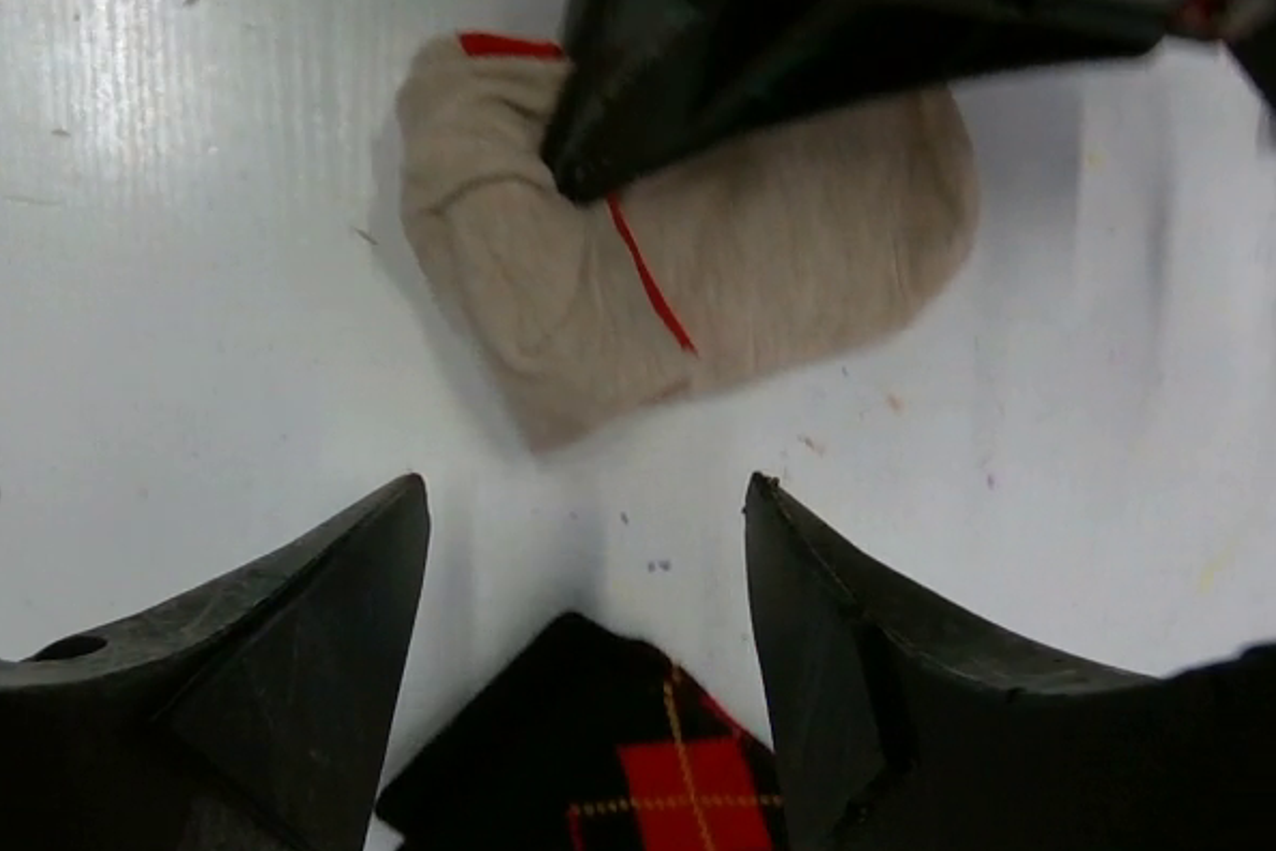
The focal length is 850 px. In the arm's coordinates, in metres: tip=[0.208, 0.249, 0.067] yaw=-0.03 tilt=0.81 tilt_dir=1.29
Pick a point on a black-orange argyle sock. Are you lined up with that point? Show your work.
Black-orange argyle sock: pixel (591, 787)
Going straight down, the gripper lands at: (537, 455)
Offset right in the picture ≈ 0.013 m
Offset up in the picture ≈ -0.085 m
Picture right, in the arm's axes = (cos(yaw), sin(yaw)) = (cos(-0.03), sin(-0.03)) = (1.000, -0.030)
Picture up, in the arm's axes = (-sin(yaw), cos(yaw)) = (0.030, 1.000)
Move = offset right × picture right + offset up × picture up = 0.013 × (1.000, -0.030) + (-0.085) × (0.030, 1.000) = (0.010, -0.085) m
New position = tip + move = (0.208, 0.249) + (0.010, -0.085) = (0.218, 0.164) m
Distance to move = √(0.010² + (-0.085)²) = 0.086 m
Lined up (within 0.02 m)? 0.086 ≥ 0.02, so no
